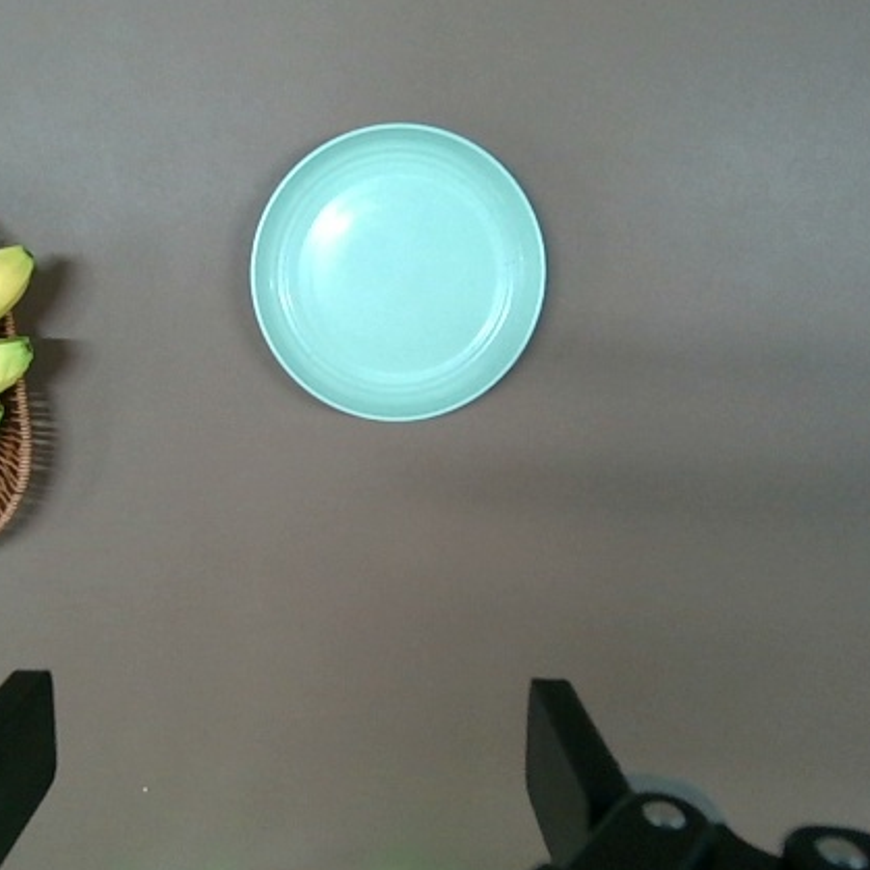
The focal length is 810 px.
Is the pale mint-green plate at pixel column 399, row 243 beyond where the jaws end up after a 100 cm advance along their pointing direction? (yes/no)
No.
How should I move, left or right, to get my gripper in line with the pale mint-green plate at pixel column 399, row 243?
right
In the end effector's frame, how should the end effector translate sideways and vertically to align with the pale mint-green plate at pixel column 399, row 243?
4.9 cm right, 14.9 cm up.
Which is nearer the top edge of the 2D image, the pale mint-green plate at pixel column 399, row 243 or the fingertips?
The pale mint-green plate at pixel column 399, row 243.
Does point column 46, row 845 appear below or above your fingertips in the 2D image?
Below.
